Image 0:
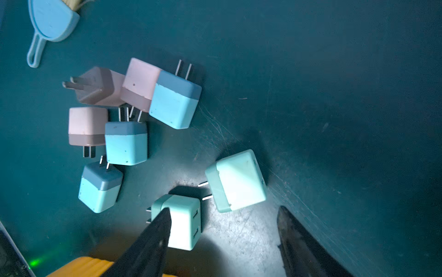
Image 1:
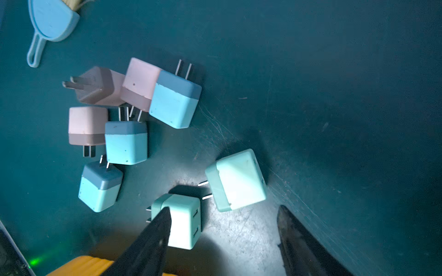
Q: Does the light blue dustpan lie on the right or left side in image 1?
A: left
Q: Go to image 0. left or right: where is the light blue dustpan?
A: left
